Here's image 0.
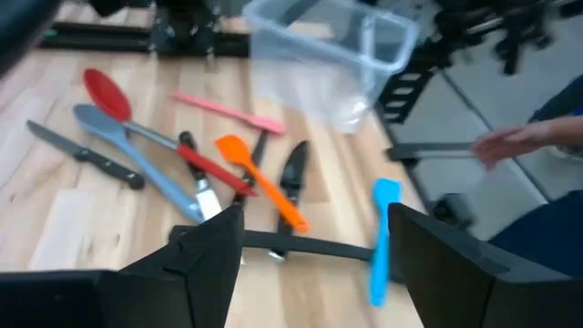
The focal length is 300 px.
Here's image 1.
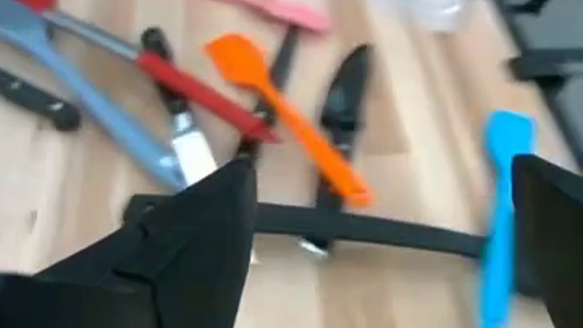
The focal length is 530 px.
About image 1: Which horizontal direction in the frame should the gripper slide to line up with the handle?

Left.

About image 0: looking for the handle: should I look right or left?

Left.

